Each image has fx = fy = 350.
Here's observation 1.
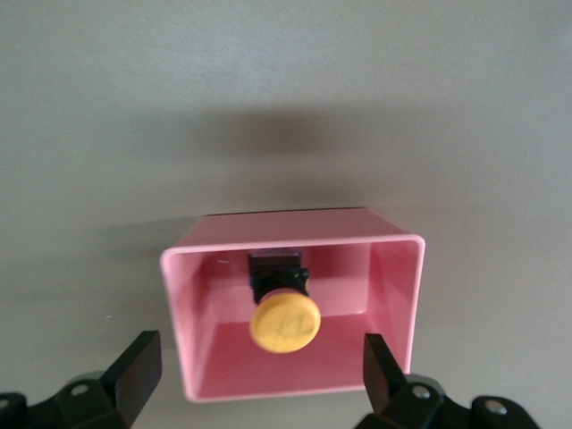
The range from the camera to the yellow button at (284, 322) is 189 mm.
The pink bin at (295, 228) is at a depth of 215 mm.
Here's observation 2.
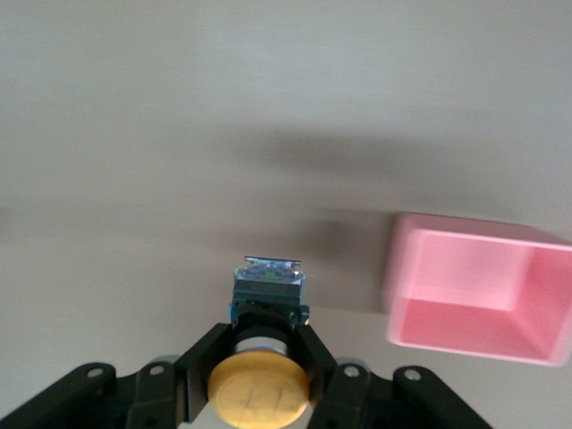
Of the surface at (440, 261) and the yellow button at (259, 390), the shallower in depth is the yellow button at (259, 390).
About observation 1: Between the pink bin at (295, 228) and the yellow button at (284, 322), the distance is 57 mm.
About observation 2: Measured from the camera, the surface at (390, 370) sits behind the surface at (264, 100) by 80 mm.
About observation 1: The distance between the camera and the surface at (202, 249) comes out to 185 mm.
